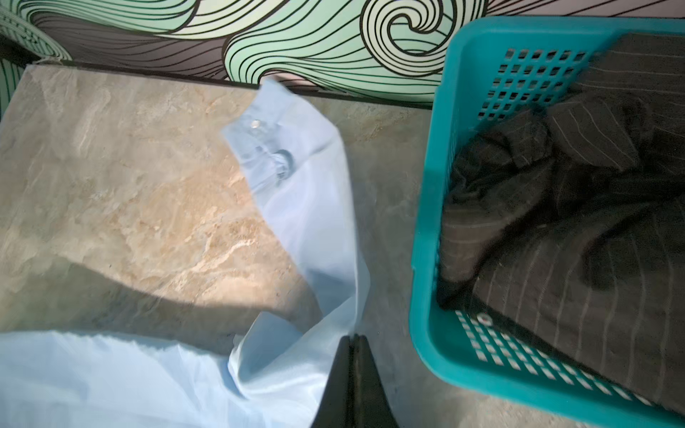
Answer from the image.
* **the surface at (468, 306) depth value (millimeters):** 202
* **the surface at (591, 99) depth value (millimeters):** 199
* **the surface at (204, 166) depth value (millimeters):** 342
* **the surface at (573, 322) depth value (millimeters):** 149
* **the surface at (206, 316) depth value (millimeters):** 298
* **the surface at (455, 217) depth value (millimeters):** 186
